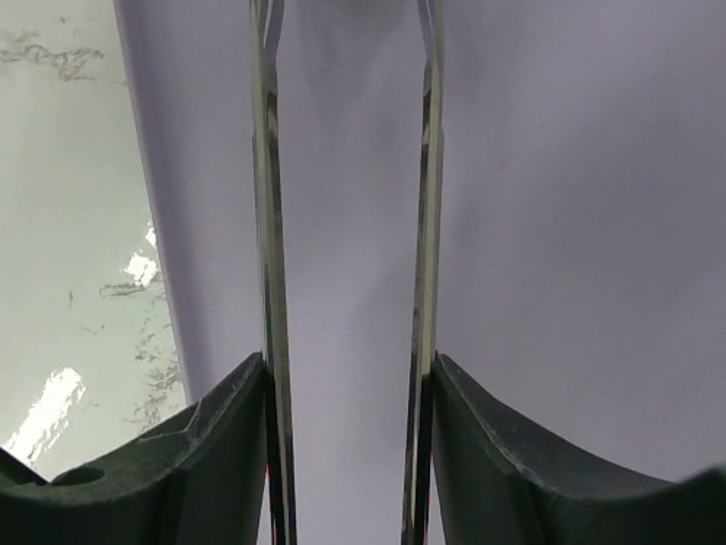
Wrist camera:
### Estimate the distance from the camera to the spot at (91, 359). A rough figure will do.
Approx. 23 centimetres

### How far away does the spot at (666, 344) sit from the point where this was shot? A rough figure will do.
Approx. 21 centimetres

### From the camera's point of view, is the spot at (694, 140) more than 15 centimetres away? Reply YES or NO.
YES

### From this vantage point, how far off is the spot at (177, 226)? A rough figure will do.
Approx. 21 centimetres

